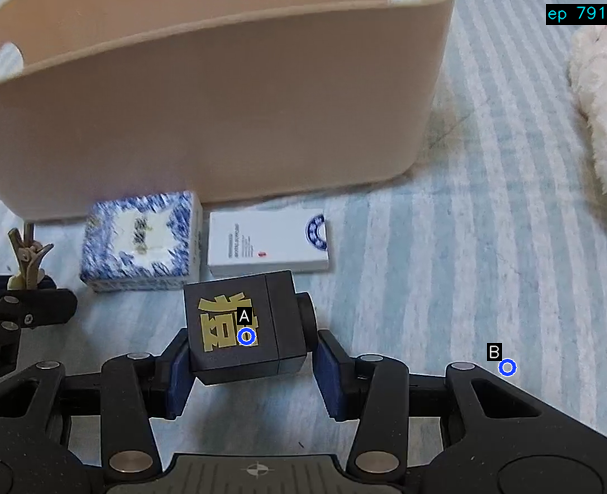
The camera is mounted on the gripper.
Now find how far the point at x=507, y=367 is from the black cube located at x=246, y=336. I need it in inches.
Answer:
About 5.3 inches apart.
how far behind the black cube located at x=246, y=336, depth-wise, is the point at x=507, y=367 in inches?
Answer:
I'd say 2.3 inches.
